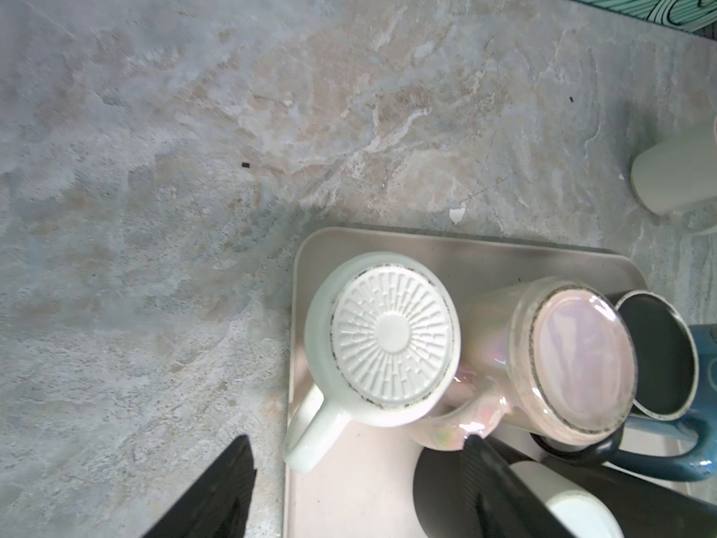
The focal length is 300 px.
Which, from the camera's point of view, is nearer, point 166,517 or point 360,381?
point 166,517

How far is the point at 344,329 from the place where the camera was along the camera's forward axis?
0.160m

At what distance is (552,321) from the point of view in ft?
0.549

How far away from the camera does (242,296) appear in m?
0.236

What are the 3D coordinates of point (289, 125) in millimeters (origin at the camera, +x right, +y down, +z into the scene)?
(-64, -125, 283)

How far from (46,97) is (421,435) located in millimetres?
360

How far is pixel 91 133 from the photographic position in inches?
9.30

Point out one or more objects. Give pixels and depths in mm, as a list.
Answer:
- pink pearly mug (578, 354): 168 mm
- white ribbed-base mug (390, 335): 167 mm

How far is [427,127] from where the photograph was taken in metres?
0.329

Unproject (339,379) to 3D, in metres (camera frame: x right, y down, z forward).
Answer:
(-0.010, 0.053, 0.153)

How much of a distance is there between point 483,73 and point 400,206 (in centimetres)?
20.9

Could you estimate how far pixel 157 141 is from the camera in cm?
24.7

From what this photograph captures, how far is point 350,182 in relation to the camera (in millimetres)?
289

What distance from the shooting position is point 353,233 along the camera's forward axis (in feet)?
0.897

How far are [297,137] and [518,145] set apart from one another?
25.4 centimetres

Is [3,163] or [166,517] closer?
[166,517]

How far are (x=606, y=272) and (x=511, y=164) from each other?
0.505 ft

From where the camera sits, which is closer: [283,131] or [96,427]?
[96,427]
